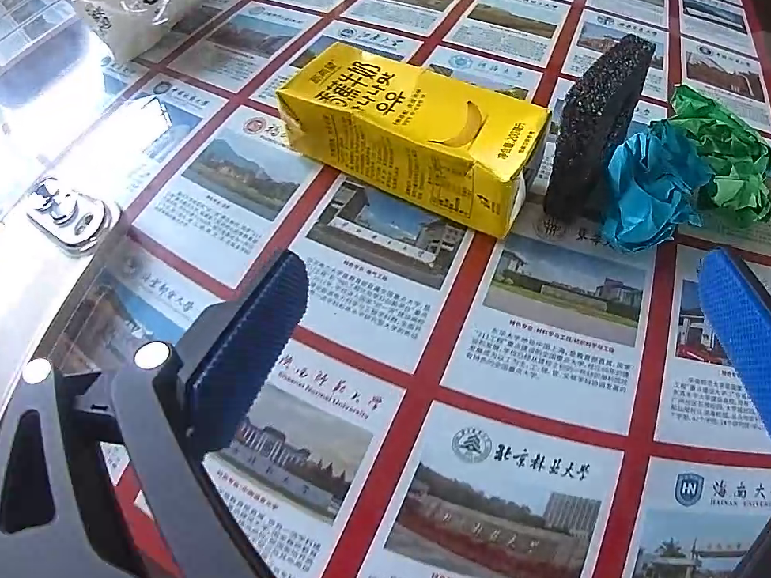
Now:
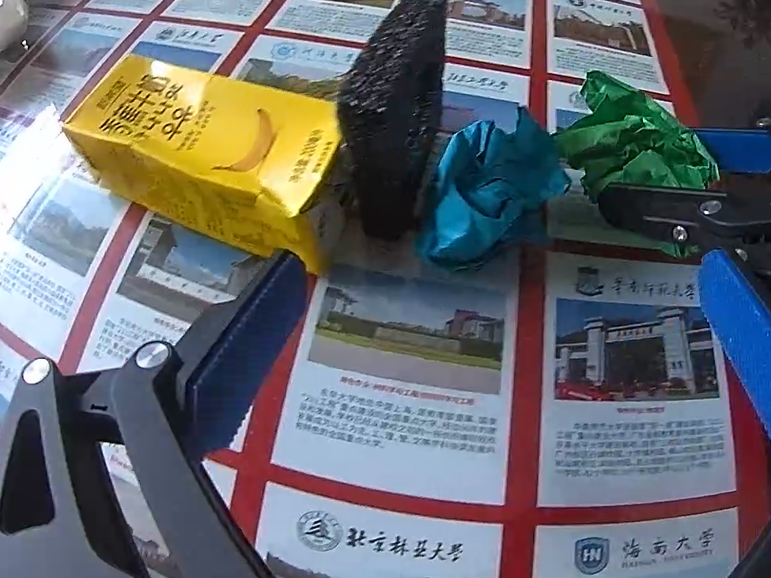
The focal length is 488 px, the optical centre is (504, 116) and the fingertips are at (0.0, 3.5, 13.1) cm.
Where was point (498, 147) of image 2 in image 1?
[659, 154]
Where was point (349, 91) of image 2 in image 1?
[576, 95]
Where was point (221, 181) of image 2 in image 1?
[441, 150]
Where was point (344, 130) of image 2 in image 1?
[563, 124]
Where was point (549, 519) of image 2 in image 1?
[661, 452]
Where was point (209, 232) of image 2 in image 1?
[405, 195]
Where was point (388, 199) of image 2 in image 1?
[573, 186]
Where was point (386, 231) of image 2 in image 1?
[559, 212]
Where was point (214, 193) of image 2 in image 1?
[429, 160]
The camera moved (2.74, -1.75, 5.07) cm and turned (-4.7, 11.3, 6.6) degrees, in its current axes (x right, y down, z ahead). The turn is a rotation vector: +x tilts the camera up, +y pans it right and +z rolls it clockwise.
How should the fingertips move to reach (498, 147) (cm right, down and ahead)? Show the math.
Same point in image 1: (659, 154)
Lens distortion: too large to triangulate
Depth ≈ 16.8 cm
Right of the camera = (x - centre x) · depth / focal length = (498 - 504) · 16.8 / 488 = -0.2 cm
Down from the camera = (y - centre y) · depth / focal length = (147 - 116) · 16.8 / 488 = 1.1 cm
Offset = (right, down, depth) - fingertips = (-0.2, 1.1, 16.8) - (0.0, 3.5, 13.1) = (-0.2, -2.4, 3.7) cm
If I closed now, would that point be between the fingertips? no
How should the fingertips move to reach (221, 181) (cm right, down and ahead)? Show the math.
Same point in image 1: (441, 150)
Lens distortion: too large to triangulate
Depth ≈ 13.5 cm
Right of the camera ≈ -8.9 cm
Down from the camera ≈ 2.1 cm
Offset = (right, down, depth) - fingertips = (-8.9, 2.1, 13.5) - (0.0, 3.5, 13.1) = (-8.9, -1.4, 0.4) cm
If I closed now, would that point be between the fingertips? no
